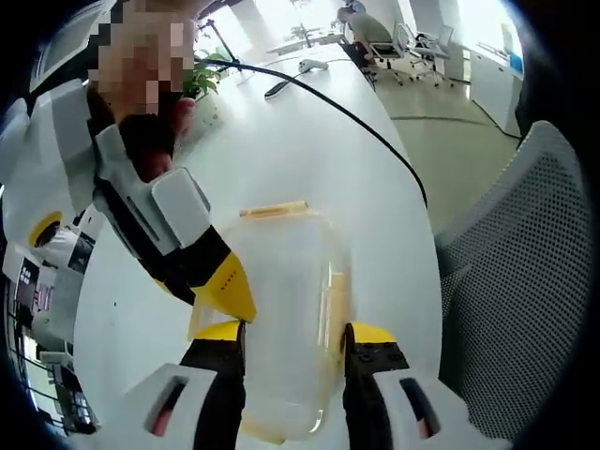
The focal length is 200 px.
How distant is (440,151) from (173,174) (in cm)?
177.7

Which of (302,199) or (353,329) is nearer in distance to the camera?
(353,329)

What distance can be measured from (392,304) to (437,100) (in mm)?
2646

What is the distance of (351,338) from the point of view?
0.280ft

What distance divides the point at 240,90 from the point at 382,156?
2.669 ft

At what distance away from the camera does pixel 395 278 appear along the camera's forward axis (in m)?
0.172

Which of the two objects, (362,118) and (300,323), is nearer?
(300,323)

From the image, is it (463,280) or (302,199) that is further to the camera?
(302,199)

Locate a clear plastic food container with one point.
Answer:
(281, 309)

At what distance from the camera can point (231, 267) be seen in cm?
9.6

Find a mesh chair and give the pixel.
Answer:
(525, 281)

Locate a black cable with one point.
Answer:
[357,120]

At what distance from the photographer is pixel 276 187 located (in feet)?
0.939

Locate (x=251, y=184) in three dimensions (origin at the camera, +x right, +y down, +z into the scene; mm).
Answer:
(-74, -77, 309)

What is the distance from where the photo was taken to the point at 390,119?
0.293m

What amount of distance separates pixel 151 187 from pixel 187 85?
58.1cm

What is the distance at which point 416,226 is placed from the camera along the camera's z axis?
0.190 m

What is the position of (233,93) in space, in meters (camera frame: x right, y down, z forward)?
(-0.298, -0.652, 0.735)

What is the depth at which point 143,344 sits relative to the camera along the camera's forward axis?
22.3 centimetres

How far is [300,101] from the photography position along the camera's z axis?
0.427 meters
